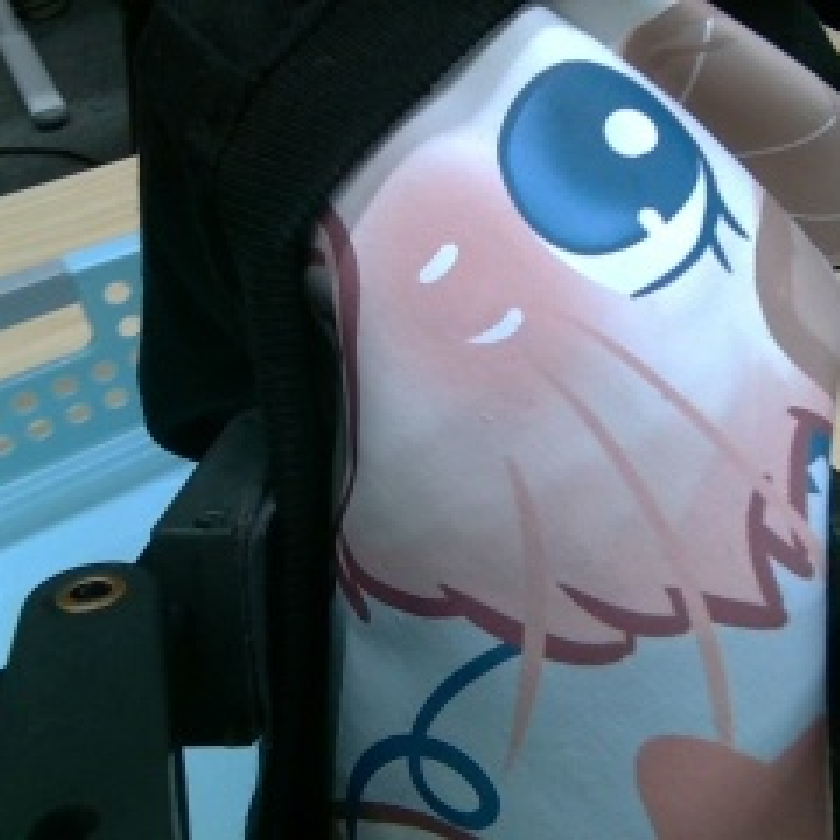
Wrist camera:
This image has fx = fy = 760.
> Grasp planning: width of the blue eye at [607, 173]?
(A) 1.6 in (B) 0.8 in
B
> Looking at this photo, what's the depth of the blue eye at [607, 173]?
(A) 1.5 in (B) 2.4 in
B
